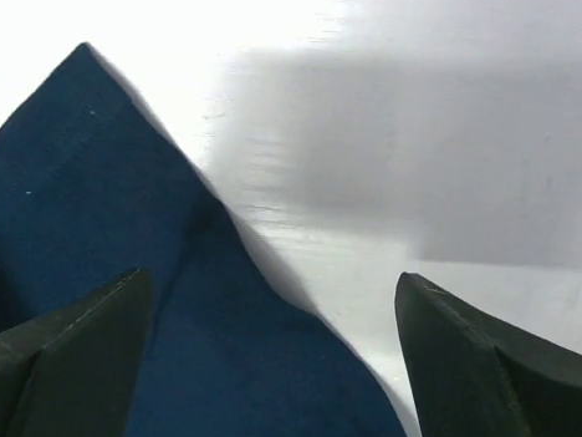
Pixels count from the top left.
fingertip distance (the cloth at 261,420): 9.1 centimetres
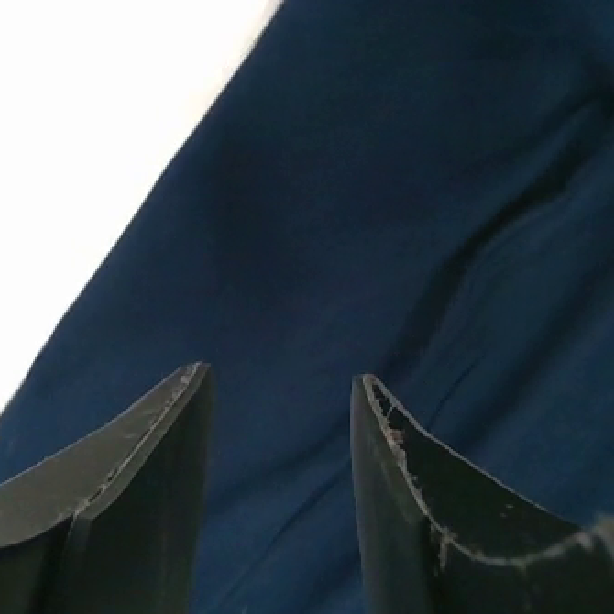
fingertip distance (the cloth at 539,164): 10.7 centimetres
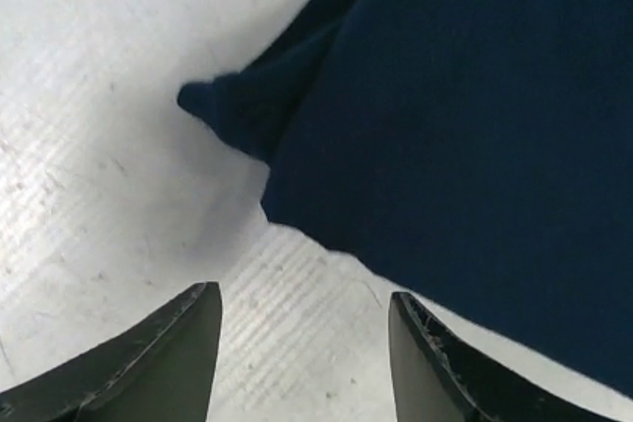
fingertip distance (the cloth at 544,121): 15.0 centimetres
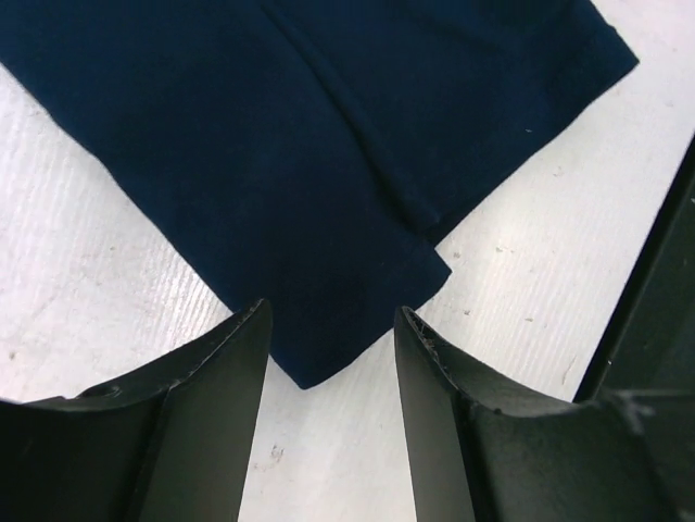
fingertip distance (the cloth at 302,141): 8.3 centimetres
